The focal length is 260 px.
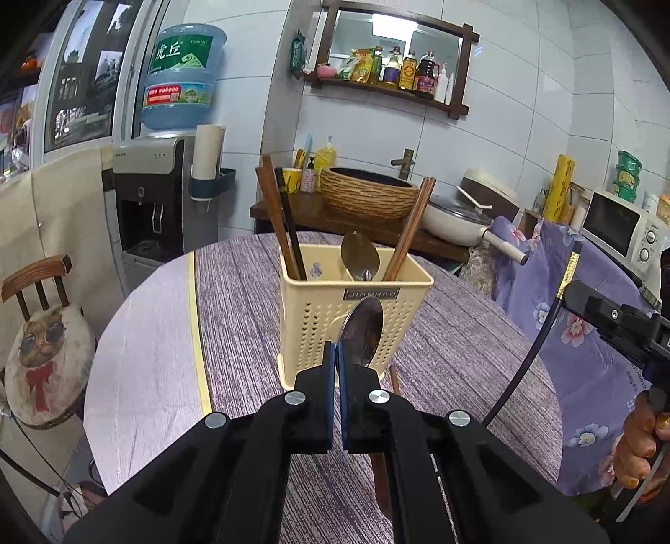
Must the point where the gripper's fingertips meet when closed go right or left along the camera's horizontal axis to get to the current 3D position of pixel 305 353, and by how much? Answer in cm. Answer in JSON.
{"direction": "left", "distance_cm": 3.0}

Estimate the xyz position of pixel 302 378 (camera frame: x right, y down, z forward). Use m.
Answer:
(-0.013, 0.038, 0.094)

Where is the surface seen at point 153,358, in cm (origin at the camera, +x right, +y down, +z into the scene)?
(-23.4, 10.0, 25.8)

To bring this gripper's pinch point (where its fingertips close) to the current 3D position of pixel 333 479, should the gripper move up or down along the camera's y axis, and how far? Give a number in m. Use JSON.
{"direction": "down", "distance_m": 0.155}

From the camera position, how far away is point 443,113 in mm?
952

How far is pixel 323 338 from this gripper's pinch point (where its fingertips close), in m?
0.109

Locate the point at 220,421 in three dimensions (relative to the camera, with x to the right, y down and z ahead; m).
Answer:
(-0.035, 0.042, 0.064)

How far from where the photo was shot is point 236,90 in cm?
67.2

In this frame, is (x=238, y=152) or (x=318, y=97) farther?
(x=318, y=97)

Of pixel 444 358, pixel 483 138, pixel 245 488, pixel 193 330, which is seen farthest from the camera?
pixel 483 138

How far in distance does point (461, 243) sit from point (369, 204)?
35.3 cm

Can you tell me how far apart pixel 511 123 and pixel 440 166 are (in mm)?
503

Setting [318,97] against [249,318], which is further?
[318,97]

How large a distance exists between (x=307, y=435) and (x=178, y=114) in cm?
88.7

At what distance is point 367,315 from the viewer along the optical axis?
15.9cm

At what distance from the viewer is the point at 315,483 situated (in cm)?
18.6

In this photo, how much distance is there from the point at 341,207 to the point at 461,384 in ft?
2.309

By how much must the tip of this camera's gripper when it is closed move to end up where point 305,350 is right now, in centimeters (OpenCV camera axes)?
(-3.0, 3.3, 11.2)

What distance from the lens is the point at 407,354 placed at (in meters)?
0.360

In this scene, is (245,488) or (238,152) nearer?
(245,488)

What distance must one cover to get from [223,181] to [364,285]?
0.710 meters

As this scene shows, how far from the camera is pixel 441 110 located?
3.103ft

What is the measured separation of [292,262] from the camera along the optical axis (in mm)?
234

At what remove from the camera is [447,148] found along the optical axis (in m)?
1.036

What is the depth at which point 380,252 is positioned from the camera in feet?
0.921

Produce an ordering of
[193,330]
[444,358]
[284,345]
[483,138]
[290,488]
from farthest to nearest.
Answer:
[483,138]
[444,358]
[193,330]
[284,345]
[290,488]

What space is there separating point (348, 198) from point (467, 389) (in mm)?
691
